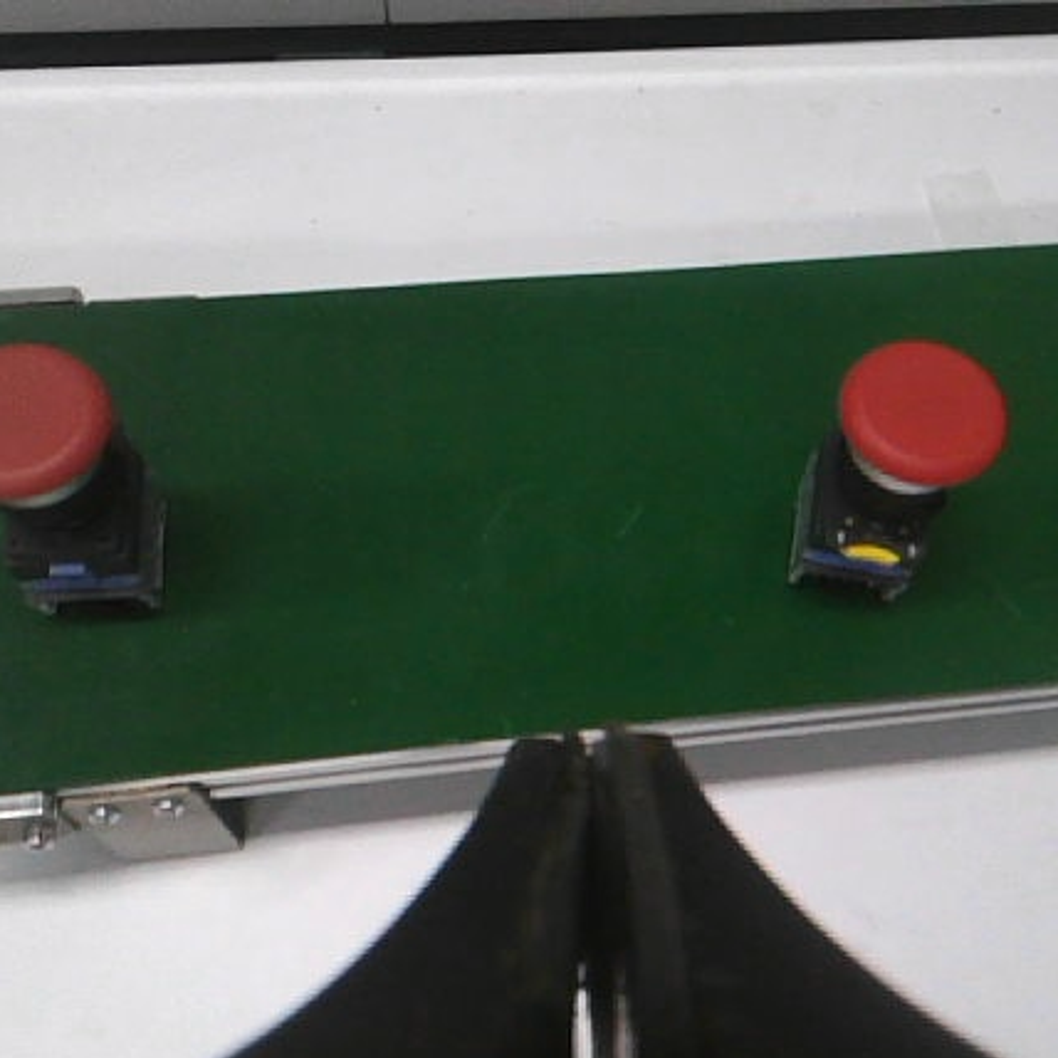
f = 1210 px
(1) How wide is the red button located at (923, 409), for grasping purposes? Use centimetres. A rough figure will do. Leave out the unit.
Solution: 3
